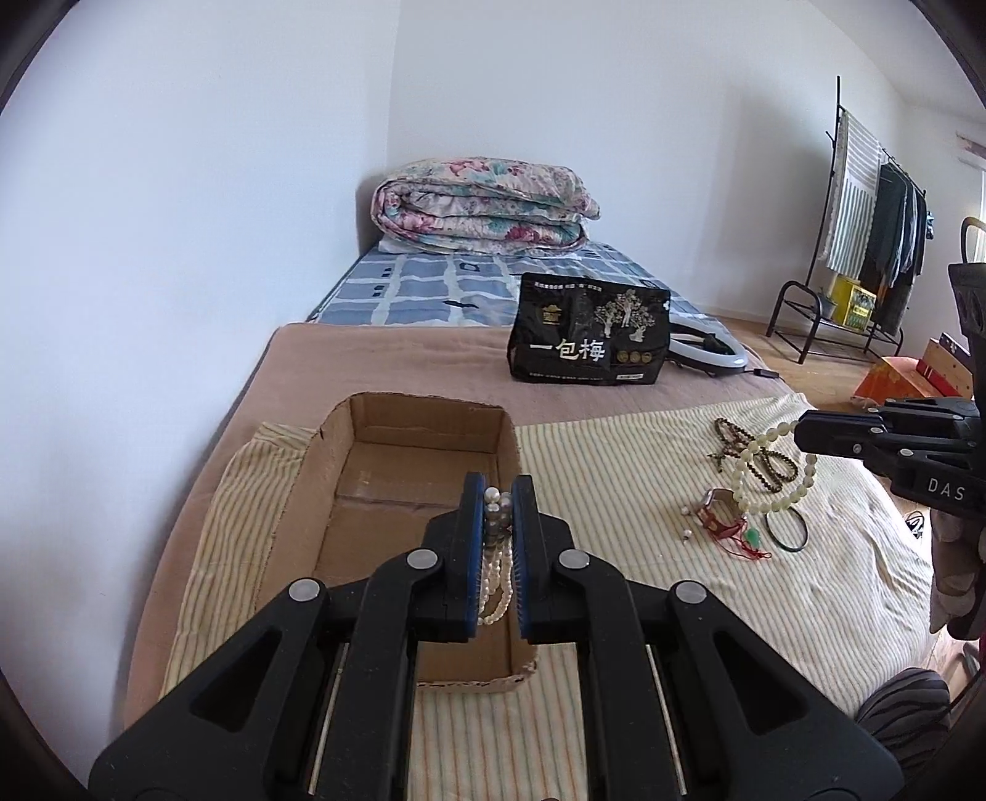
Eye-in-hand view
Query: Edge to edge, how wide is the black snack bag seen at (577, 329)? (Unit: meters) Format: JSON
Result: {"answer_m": 0.15}
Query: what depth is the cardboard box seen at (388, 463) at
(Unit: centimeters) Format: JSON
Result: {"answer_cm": 36}
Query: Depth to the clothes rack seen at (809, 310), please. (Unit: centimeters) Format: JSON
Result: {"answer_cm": 157}
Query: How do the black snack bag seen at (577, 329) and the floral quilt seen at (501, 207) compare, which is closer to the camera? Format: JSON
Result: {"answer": "black snack bag"}
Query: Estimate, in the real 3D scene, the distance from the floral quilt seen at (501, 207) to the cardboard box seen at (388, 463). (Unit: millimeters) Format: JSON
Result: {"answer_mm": 1005}
